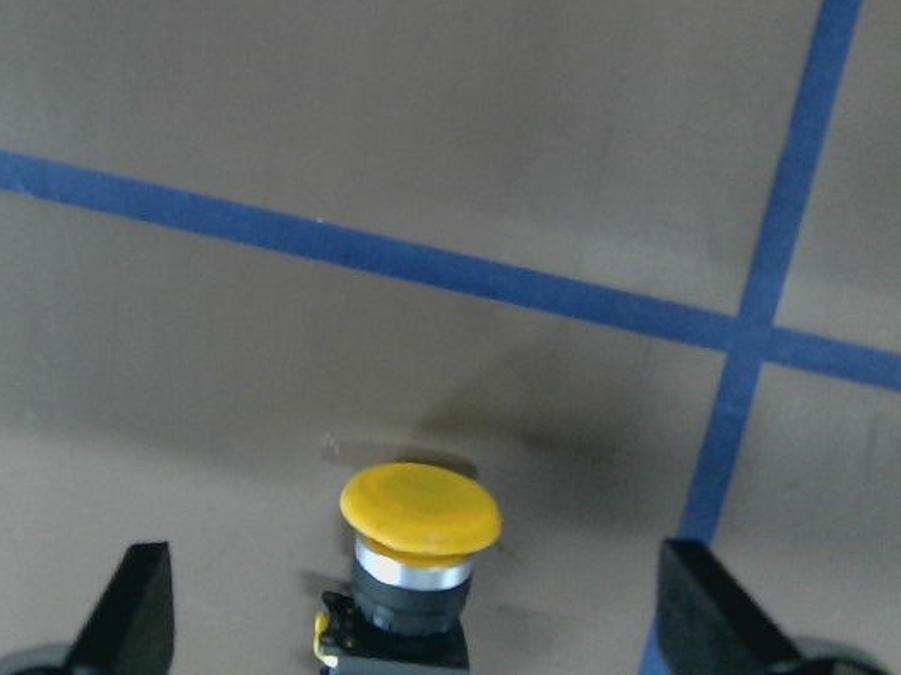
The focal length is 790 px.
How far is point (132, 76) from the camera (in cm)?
20.0
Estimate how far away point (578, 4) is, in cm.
19.9
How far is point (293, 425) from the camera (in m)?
0.209
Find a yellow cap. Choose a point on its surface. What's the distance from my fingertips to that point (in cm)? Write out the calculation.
Where the fingertips would meet: at (418, 551), depth: about 16.0 cm
Yellow cap: at (411, 507), depth: about 18.2 cm
Ahead = object depth - fingertip depth = 18.2 - 16.0 = 2.2 cm
Right of the fingertips: about 0.0 cm
Down from the fingertips: about -0.2 cm
Total distance = sqrt(ahead^2 + right^2 + down^2) = sqrt(2.2^2 + 0.0^2 + (-0.2)^2) = 2.2 cm
